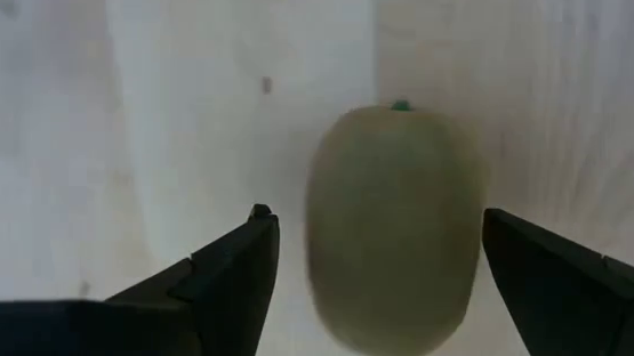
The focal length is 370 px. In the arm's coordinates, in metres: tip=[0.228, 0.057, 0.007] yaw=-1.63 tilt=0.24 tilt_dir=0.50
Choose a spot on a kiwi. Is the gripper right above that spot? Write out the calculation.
Kiwi: at (395, 229)
Where the gripper would land: (379, 222)
Gap right in the picture: about 0.005 m
Gap up in the picture: about 0.002 m
Picture right, in the arm's axes = (cos(yaw), sin(yaw)) = (cos(-1.63), sin(-1.63)) = (-0.059, -0.998)
Picture up, in the arm's axes = (-sin(yaw), cos(yaw)) = (0.998, -0.059)
Move = gap right * picture right + gap up * picture up = 0.005 * (-0.059, -0.998) + 0.002 * (0.998, -0.059) = (0.002, -0.005) m
Goal = tip + move = (0.228, 0.057) + (0.002, -0.005) = (0.230, 0.052) m
Length of the move = sqrt(0.002^2 + (-0.005)^2) = 0.005 m
Lined up (within 0.02 m)? 0.005 < 0.02, so yes
